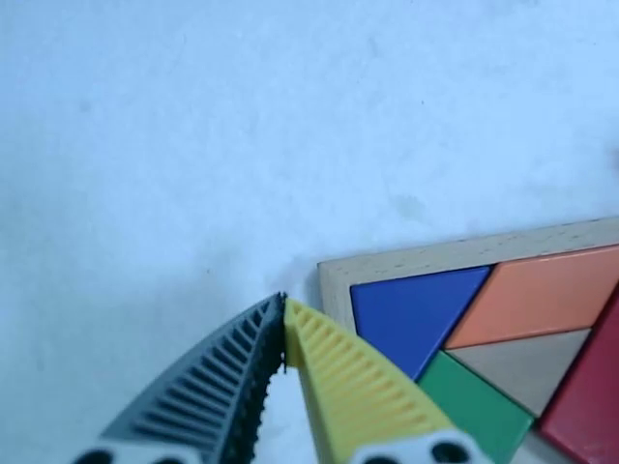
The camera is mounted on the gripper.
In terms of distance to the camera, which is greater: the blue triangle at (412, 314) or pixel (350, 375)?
Of the blue triangle at (412, 314) and pixel (350, 375), the more remote from the camera is the blue triangle at (412, 314).

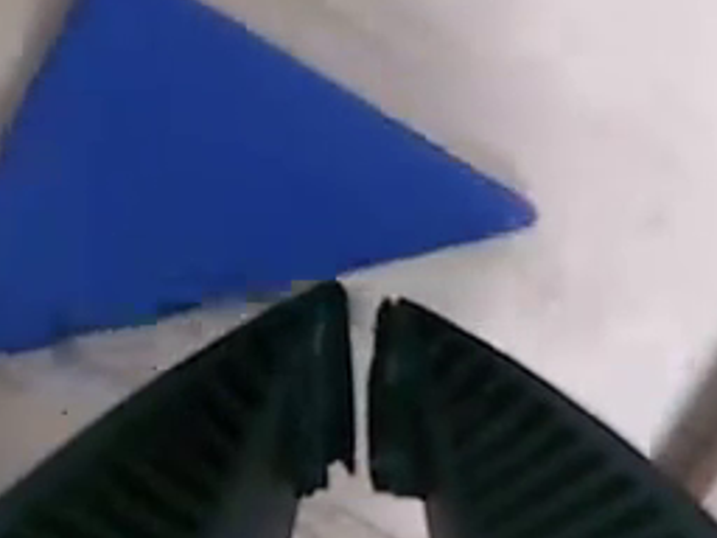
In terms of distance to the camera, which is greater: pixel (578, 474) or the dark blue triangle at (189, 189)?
Of pixel (578, 474) and the dark blue triangle at (189, 189), the more remote from the camera is the dark blue triangle at (189, 189).

